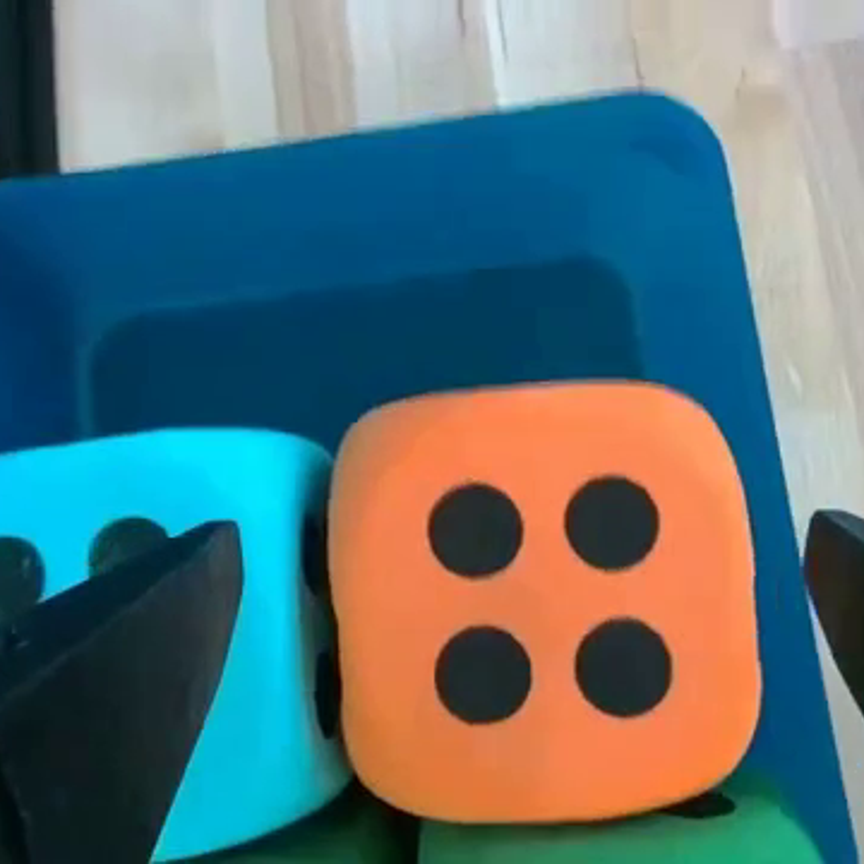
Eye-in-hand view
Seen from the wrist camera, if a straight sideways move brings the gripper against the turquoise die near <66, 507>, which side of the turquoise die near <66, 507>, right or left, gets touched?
right
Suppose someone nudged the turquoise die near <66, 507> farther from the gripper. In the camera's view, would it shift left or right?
left
